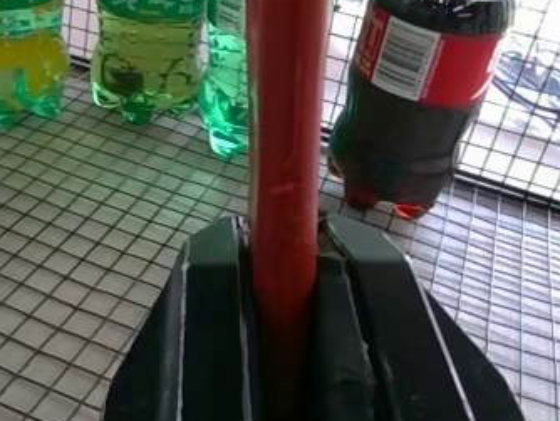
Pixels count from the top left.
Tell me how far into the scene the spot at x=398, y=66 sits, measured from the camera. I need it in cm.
around 29.0 cm

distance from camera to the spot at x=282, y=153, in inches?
around 2.5 in

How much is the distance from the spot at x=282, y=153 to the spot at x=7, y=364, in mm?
around 198 mm

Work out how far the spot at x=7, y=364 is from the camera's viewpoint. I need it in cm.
around 22.6 cm

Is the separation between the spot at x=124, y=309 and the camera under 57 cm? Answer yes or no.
yes

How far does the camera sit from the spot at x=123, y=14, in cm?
around 32.4 cm

